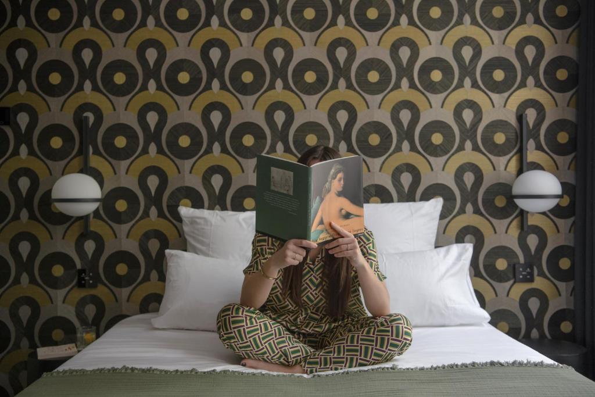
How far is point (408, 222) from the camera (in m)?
2.764
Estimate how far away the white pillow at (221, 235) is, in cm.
276.4
